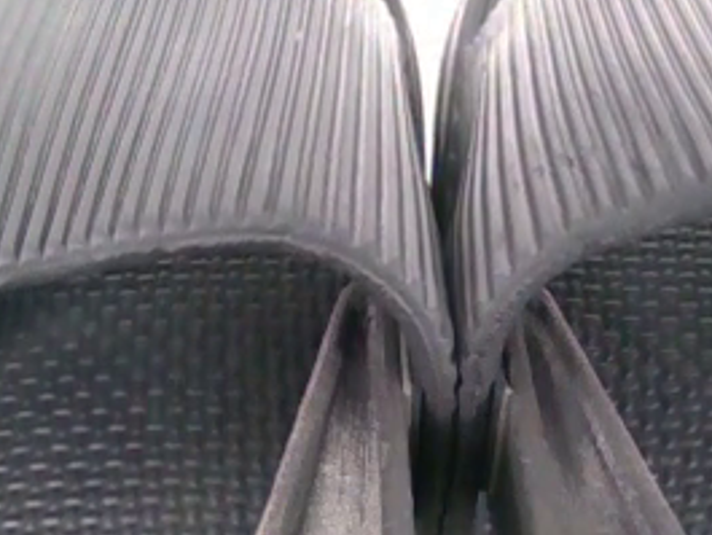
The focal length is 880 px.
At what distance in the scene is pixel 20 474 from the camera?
0.12 meters

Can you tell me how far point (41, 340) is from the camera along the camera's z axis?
126 mm

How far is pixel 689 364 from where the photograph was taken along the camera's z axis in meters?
0.12

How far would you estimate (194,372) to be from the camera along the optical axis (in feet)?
0.41
